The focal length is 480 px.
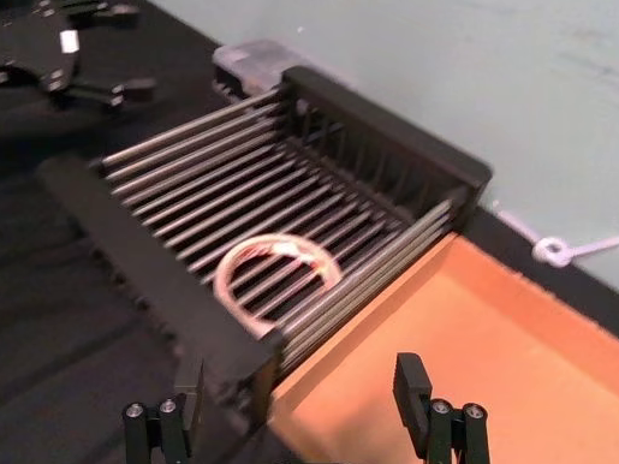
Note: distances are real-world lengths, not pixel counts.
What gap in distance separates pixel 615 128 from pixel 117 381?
0.400 metres

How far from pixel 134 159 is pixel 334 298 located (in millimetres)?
199

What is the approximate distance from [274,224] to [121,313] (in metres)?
0.144

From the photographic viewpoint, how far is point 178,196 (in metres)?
0.423

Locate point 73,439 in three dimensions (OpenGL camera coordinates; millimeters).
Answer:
(-141, -124, -276)

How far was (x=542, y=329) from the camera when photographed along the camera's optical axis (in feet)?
1.188

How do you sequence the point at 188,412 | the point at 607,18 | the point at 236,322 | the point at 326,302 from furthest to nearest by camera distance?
the point at 607,18 → the point at 326,302 → the point at 236,322 → the point at 188,412

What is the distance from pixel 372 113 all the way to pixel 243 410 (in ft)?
0.863

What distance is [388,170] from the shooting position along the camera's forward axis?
16.81 inches

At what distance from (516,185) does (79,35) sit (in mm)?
618

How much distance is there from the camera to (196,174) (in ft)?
1.437

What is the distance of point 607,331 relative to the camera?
382mm

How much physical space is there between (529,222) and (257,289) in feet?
0.871

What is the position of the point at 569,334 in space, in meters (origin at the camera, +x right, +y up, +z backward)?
(0.186, -0.074, -0.348)

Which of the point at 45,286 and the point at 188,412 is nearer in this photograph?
the point at 188,412

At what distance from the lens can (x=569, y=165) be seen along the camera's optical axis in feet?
1.310

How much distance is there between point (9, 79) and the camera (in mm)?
334

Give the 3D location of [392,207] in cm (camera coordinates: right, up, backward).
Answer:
(7.4, 2.2, -43.0)

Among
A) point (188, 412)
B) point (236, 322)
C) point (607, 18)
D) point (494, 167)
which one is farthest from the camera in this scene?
point (494, 167)

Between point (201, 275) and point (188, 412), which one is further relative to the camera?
point (201, 275)

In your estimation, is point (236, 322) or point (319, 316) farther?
point (319, 316)

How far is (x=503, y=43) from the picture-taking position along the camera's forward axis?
0.395 meters

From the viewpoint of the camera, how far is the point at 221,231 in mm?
394
